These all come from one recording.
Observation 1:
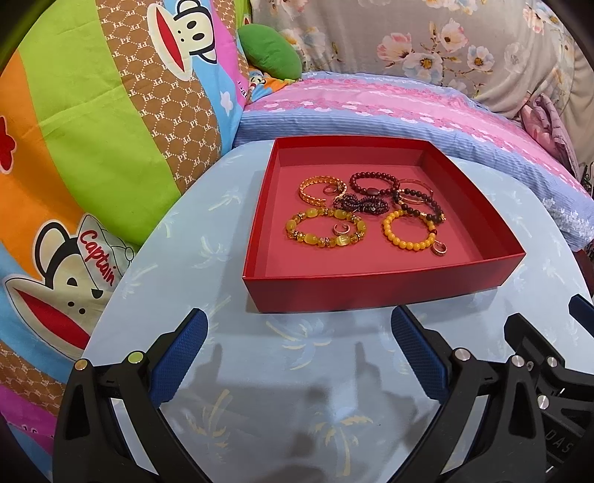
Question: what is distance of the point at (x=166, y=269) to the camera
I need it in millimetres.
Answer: It's 209 millimeters away.

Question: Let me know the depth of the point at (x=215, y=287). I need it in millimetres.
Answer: It's roughly 194 millimeters from the lens.

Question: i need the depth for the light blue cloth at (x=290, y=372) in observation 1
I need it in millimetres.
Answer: Approximately 142 millimeters.

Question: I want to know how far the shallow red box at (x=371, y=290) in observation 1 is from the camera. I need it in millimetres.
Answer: Approximately 146 millimeters.

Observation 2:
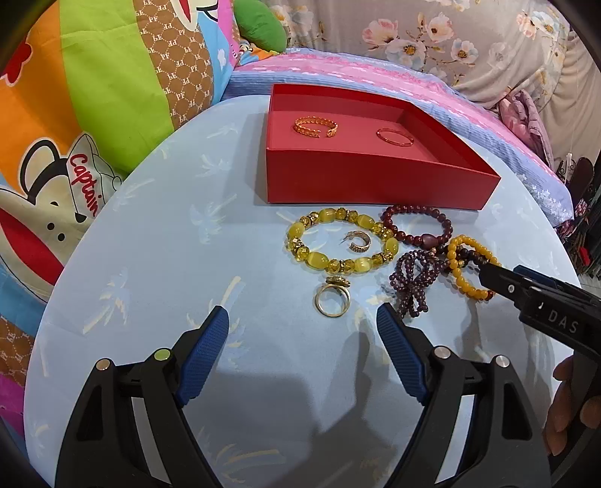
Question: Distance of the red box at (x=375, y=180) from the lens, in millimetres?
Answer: The depth is 170 millimeters.

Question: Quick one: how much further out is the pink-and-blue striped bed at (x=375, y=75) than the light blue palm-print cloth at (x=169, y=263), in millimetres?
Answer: Approximately 450 millimeters.

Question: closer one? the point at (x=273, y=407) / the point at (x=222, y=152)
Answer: It looks like the point at (x=273, y=407) is nearer.

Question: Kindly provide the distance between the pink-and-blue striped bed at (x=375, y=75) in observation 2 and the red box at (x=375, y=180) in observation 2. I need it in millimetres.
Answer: Approximately 688 millimeters.

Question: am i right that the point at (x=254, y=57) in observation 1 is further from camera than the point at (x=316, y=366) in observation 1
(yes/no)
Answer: yes

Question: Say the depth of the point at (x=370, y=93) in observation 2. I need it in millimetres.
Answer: Estimated at 310 millimeters.

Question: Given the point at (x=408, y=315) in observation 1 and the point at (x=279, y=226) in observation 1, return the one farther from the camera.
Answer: The point at (x=279, y=226) in observation 1, I'd say.

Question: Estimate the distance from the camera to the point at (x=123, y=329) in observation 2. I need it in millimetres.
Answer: That's 106 millimeters.

